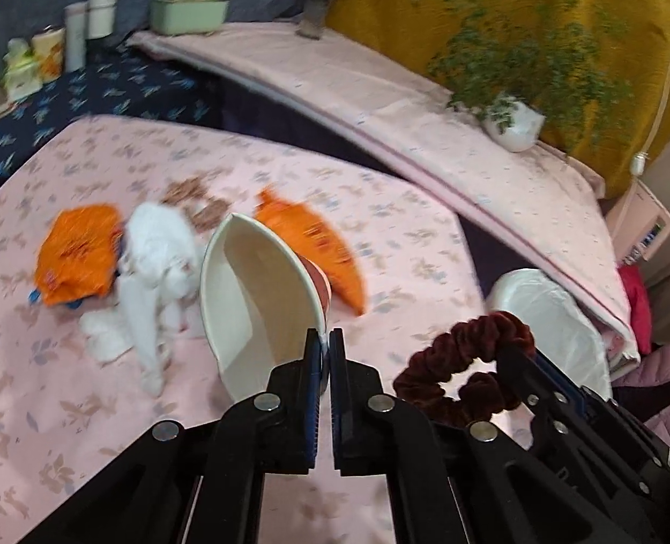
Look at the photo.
> How far away from the viewer does the spot at column 229, row 437 sit (cm)?
7 cm
> How far is it from the spot at column 229, row 437 over to the spot at column 171, row 302 (cm)?
22 cm
> How far apart, point to point, are the spot at column 575, row 436 and the spot at column 178, row 32 (cm)?
100 cm
> Checking: how far is the spot at column 575, row 436 from my camera right now (cm)?
8 cm
> What's the additional depth of the spot at column 178, row 32 compared with the spot at column 171, row 187 (cm)?
30 cm
> So how far away from us is the spot at column 534, row 188 in this picture (cm)?
64 cm
